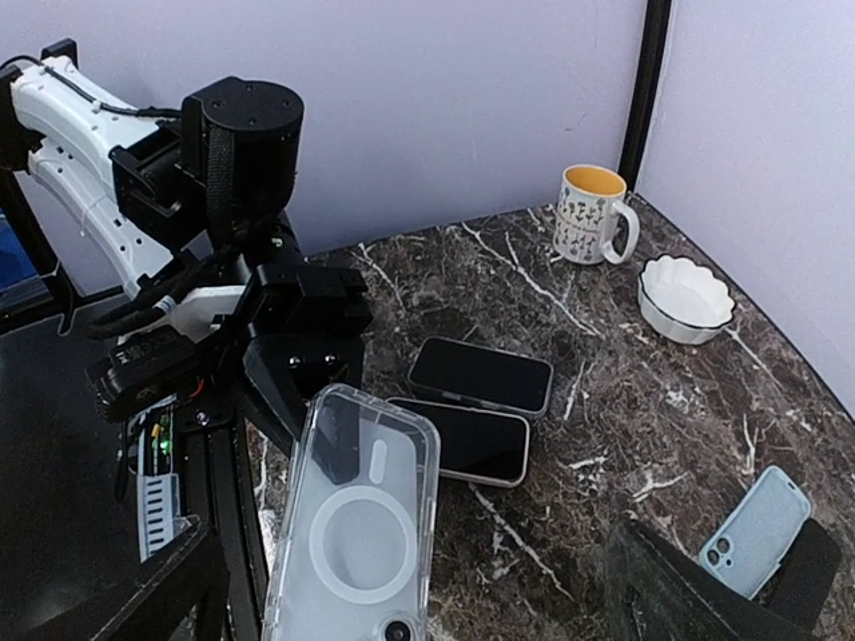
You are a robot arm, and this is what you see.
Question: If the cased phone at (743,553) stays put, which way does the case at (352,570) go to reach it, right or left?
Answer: right

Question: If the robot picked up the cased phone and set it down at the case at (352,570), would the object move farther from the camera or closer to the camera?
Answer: closer

